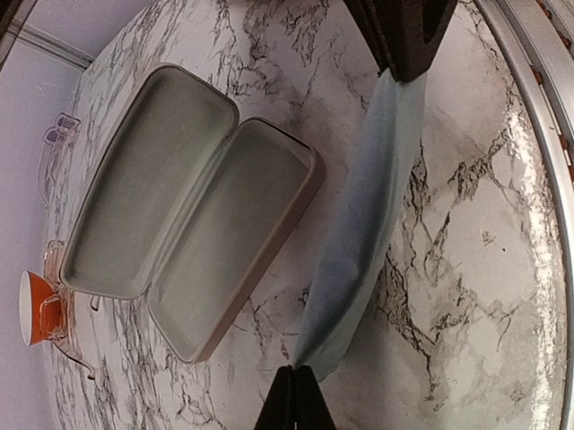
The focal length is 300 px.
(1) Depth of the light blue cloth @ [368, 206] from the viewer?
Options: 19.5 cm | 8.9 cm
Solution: 8.9 cm
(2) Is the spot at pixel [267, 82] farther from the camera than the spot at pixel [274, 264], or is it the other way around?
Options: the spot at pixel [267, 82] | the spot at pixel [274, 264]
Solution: the spot at pixel [267, 82]
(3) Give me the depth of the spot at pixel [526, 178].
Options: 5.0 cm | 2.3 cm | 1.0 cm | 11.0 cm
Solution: 11.0 cm
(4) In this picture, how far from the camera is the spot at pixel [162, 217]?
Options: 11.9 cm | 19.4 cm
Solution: 19.4 cm
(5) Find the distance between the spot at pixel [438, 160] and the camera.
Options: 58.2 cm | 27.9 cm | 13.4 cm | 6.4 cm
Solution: 13.4 cm
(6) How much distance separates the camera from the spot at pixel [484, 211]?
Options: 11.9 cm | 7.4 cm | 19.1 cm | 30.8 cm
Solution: 11.9 cm
